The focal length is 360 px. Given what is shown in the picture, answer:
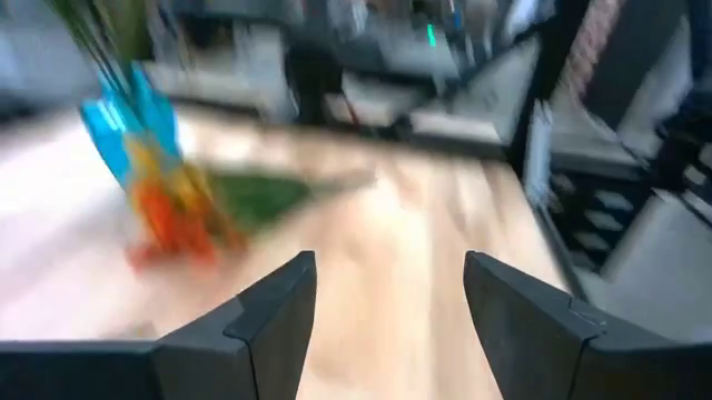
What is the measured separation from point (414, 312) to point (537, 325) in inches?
10.18

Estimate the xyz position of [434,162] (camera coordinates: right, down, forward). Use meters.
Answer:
(0.121, -0.065, 0.581)

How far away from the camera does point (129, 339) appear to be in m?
0.274

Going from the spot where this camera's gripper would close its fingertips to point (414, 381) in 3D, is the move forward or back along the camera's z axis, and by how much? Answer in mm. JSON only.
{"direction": "forward", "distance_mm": 153}

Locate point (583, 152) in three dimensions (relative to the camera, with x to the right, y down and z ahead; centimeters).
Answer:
(40.0, -9.0, 63.7)

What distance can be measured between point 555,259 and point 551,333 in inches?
15.23

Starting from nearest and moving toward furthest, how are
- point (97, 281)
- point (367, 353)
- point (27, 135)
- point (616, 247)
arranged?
point (367, 353)
point (97, 281)
point (27, 135)
point (616, 247)

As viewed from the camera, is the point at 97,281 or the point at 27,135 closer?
the point at 97,281

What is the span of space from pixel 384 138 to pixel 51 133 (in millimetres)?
500

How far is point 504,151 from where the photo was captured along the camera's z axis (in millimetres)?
601

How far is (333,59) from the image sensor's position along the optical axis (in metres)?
0.559

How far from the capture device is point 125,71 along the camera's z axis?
35.8cm

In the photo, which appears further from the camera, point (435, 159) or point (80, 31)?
point (435, 159)

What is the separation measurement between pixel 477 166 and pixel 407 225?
22.5cm

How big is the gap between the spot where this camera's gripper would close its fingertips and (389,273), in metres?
0.252

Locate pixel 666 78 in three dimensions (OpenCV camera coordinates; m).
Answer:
(2.741, -1.114, 3.174)

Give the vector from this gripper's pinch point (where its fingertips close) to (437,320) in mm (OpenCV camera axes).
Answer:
(58, 83, 202)

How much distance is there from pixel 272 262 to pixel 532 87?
44.9 cm

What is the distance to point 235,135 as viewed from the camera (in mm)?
584

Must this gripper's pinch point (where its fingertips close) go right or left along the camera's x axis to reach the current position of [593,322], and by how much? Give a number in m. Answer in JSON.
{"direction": "right", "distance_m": 0.032}

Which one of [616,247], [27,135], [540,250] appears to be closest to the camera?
[540,250]

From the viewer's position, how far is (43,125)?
0.537 metres

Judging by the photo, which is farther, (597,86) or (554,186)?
(597,86)

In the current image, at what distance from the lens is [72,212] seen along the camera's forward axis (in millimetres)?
379

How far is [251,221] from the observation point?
0.375m

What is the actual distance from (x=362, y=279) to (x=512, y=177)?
1.135 feet

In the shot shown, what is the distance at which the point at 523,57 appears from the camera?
1.744 ft
